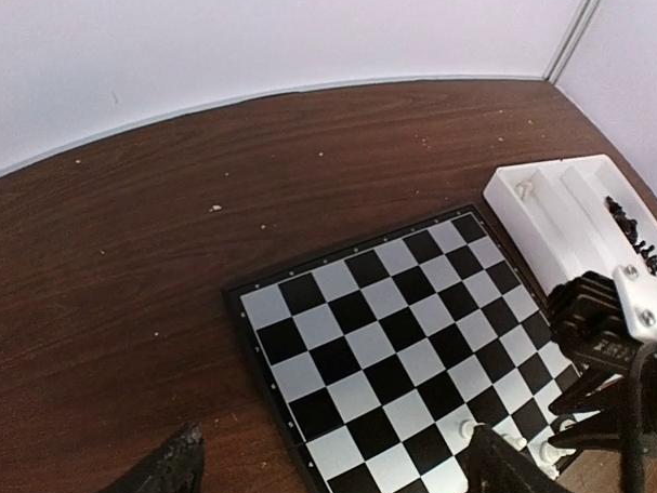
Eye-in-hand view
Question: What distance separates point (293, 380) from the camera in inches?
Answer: 10.3 inches

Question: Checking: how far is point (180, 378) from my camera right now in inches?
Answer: 10.4 inches

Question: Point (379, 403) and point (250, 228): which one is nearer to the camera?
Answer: Point (379, 403)

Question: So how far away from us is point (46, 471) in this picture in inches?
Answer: 7.8 inches

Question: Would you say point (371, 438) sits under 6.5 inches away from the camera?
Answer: No

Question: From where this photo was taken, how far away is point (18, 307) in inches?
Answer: 10.7 inches

